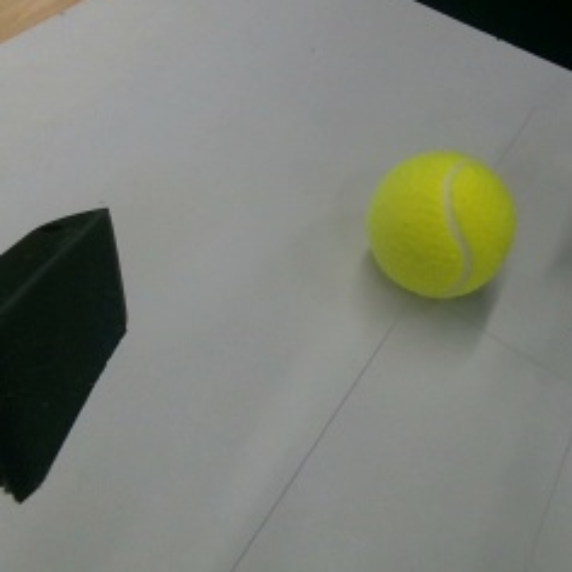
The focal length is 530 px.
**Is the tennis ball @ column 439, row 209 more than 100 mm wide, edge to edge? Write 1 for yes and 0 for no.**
0

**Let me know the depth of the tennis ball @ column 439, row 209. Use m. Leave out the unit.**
0.214

